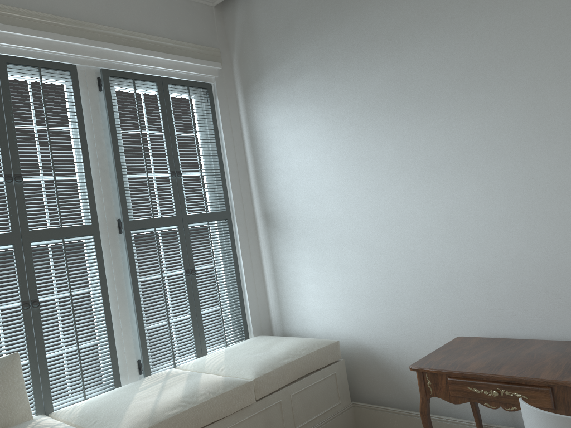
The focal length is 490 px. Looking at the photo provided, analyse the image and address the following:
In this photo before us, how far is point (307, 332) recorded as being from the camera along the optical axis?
3559 millimetres

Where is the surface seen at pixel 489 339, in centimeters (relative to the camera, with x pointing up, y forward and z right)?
(-64, 253, 104)

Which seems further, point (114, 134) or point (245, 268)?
point (245, 268)

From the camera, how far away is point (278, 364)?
111 inches

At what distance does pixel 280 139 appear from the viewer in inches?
141

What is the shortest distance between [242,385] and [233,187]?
1.62 metres

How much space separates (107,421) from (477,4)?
8.99ft

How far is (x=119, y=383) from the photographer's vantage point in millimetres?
2888

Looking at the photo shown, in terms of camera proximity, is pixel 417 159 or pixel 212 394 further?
pixel 417 159

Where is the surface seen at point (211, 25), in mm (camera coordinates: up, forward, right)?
(1451, 3801, -572)

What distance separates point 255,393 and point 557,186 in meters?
1.84

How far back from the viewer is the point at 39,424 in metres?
2.30

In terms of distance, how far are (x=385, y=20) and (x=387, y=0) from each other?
11cm

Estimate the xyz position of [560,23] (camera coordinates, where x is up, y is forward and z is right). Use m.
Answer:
(0.89, 2.30, 1.28)

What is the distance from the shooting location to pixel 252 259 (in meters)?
3.78

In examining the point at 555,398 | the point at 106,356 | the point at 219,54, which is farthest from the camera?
the point at 219,54

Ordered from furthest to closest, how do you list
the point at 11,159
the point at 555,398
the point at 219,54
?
the point at 219,54, the point at 11,159, the point at 555,398

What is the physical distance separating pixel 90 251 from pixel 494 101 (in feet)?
7.79

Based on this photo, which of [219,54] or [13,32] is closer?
[13,32]

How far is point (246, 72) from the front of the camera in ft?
12.4

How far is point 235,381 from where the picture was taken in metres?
2.58

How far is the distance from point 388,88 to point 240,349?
6.19 ft

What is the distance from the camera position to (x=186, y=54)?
3.58m
